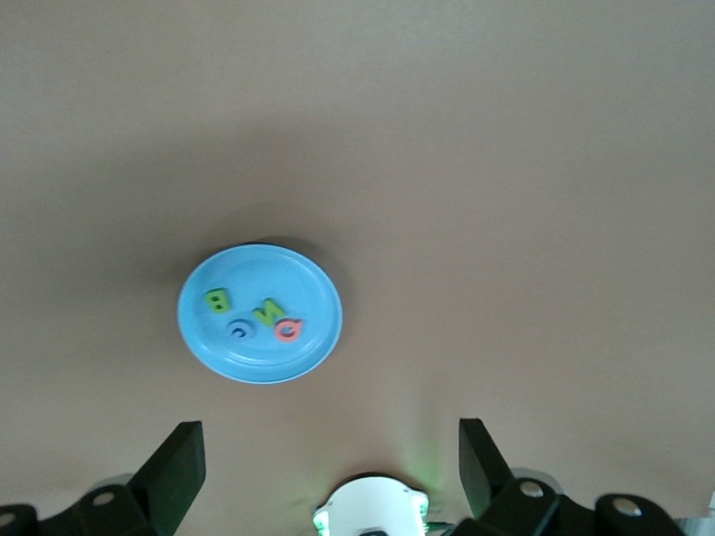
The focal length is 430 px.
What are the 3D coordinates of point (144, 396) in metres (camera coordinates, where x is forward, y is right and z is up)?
(0.596, -0.299, -0.177)

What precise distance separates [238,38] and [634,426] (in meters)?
0.794

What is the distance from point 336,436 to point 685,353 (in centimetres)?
54.0

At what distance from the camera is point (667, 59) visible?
1.551ft

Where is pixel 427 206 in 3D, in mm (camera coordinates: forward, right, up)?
(519, 80, 76)

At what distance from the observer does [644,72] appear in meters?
0.476

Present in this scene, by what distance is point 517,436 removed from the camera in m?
0.685

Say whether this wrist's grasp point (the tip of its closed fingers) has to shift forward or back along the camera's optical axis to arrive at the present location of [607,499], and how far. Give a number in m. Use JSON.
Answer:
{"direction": "back", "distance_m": 0.066}

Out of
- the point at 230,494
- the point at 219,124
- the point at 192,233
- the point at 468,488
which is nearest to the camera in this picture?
the point at 468,488

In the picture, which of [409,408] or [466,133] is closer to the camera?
[466,133]

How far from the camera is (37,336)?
21.50 inches

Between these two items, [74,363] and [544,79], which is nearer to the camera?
[544,79]

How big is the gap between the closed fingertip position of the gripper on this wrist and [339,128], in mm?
379

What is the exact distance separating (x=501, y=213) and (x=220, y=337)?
1.272 ft

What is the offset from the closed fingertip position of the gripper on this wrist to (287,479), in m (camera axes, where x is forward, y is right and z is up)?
(0.519, -0.104, -0.274)

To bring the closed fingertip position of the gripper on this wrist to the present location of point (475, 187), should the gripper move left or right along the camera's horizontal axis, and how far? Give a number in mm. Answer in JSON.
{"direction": "right", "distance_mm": 148}

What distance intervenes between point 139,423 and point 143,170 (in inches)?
14.43

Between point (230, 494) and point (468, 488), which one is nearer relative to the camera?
point (468, 488)

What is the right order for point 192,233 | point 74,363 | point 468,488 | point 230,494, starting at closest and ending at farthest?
point 468,488 < point 192,233 < point 74,363 < point 230,494

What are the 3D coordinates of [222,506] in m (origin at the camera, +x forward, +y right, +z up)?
(0.697, -0.223, -0.385)

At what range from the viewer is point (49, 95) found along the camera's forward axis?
439mm

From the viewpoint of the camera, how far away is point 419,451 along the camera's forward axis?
68.0cm

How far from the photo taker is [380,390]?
2.049 feet

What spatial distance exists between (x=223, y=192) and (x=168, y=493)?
1.361 feet

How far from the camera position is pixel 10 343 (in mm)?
547

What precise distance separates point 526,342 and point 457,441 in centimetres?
19.9

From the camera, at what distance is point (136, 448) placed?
0.631 m
